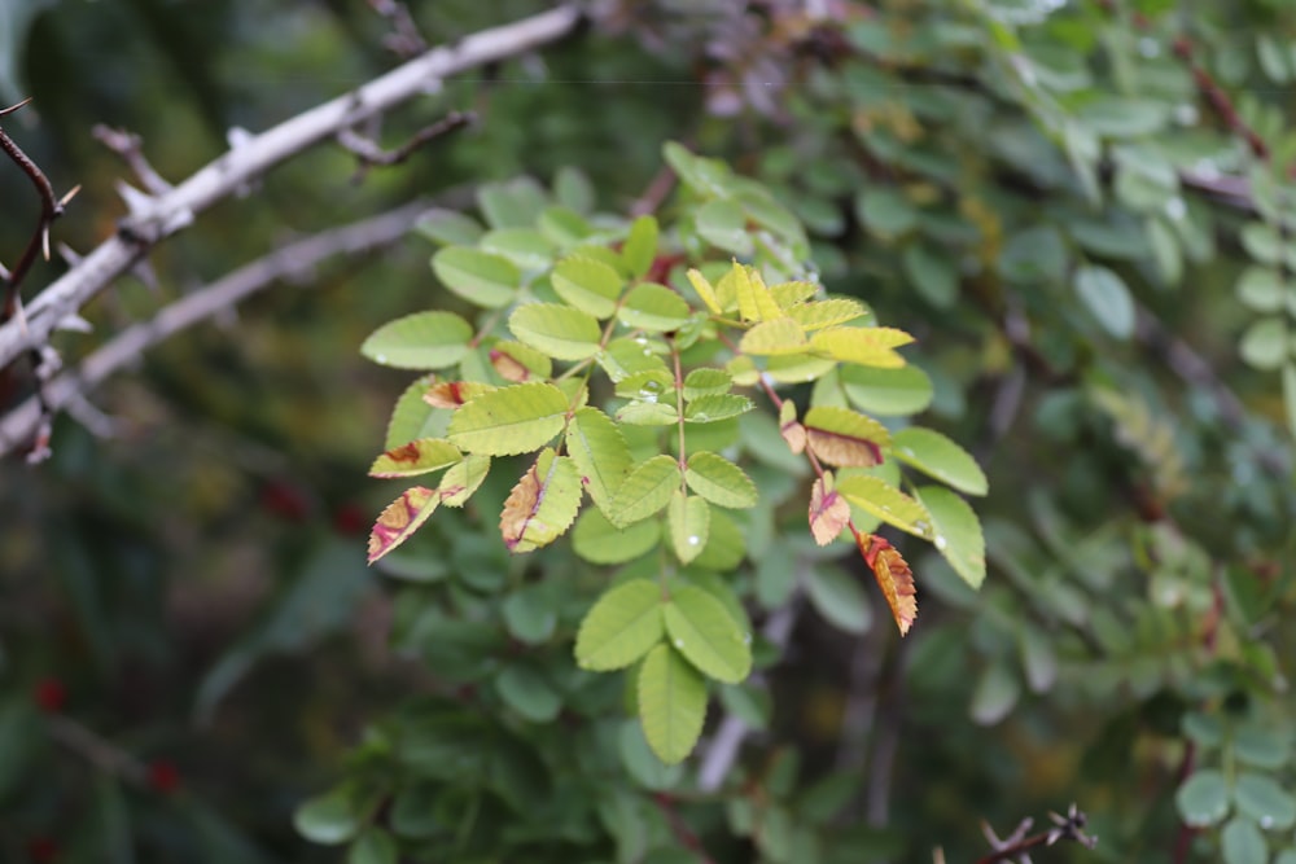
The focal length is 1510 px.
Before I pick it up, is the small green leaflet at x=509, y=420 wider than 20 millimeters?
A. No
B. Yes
A. No
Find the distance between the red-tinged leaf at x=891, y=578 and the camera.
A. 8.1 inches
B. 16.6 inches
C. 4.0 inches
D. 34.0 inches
A. 8.1 inches
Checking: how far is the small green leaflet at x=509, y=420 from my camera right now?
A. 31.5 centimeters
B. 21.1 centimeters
B. 21.1 centimeters
